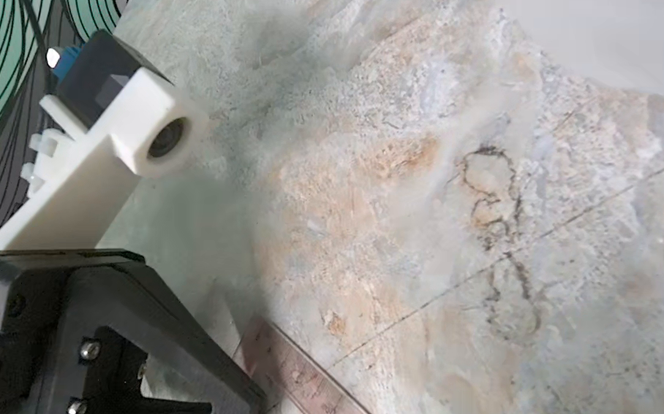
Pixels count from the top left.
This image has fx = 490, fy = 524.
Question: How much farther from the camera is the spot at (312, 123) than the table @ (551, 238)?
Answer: around 9.0 cm

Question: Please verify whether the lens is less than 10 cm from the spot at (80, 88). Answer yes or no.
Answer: no

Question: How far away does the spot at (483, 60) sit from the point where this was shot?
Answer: around 16.4 cm

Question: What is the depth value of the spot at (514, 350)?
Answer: around 12.5 cm

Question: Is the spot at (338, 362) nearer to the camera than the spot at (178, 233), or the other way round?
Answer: the spot at (338, 362)

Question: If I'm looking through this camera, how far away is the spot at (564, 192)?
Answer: around 13.0 cm

